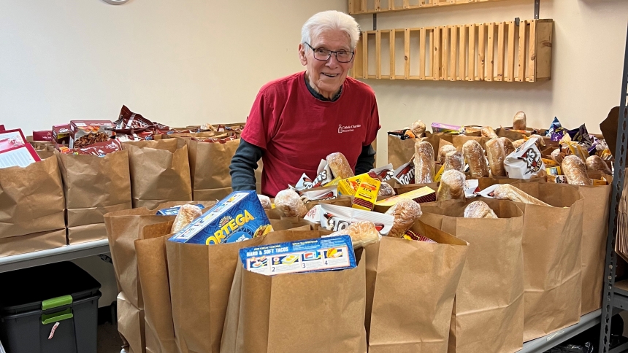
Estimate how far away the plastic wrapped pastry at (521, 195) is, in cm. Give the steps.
Endpoints: (491, 195), (551, 205)
True size ≈ 16.3 cm
Size in the image = √((551 - 491)² + (205 - 195)²) = 61 px
Focal length ≈ 550 px
Depth = focal length × true size / size in the image = 550 × 16.3 / 61 = 147.0 cm
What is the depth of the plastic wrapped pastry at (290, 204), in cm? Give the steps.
Endpoints: (273, 203), (304, 203)
True size ≈ 7.3 cm
Size in the image = 304 - 273 = 31 px
Depth = focal length × true size / size in the image = 550 × 7.3 / 31 = 129.5 cm
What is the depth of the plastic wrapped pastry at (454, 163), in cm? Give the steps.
Endpoints: (454, 150), (454, 169)
True size ≈ 6.2 cm
Size in the image = 169 - 150 = 19 px
Depth = focal length × true size / size in the image = 550 × 6.2 / 19 = 179.5 cm
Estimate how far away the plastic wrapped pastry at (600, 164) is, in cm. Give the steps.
Endpoints: (586, 166), (611, 170)
True size ≈ 8.5 cm
Size in the image = √((611 - 586)² + (170 - 166)²) = 25 px
Depth = focal length × true size / size in the image = 550 × 8.5 / 25 = 187.0 cm
